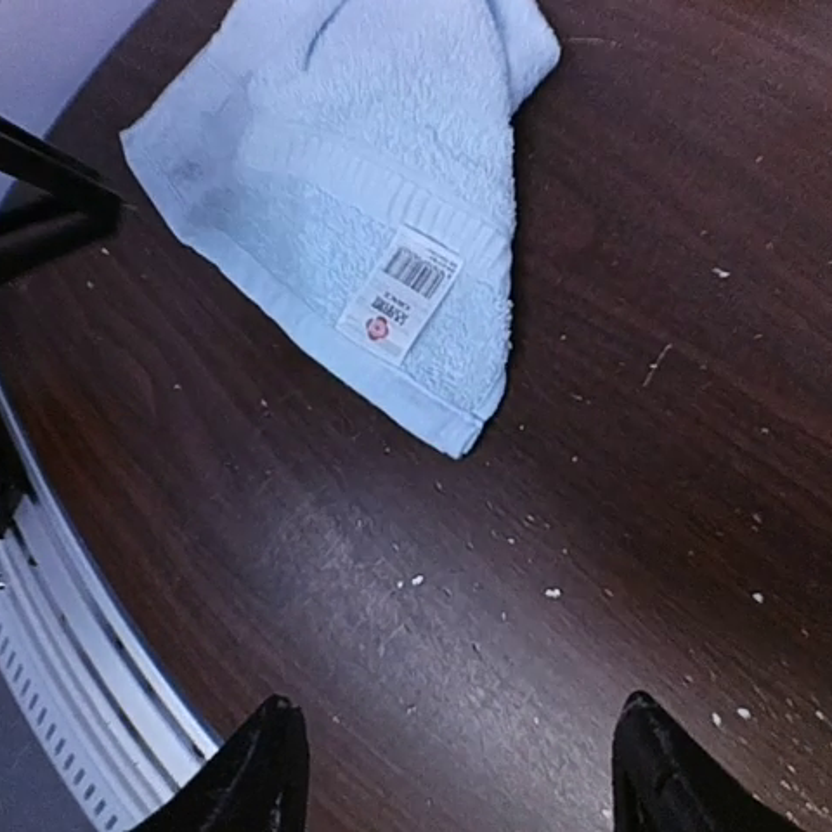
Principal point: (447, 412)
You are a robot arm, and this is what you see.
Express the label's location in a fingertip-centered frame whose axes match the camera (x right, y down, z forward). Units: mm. -17, -101, 130
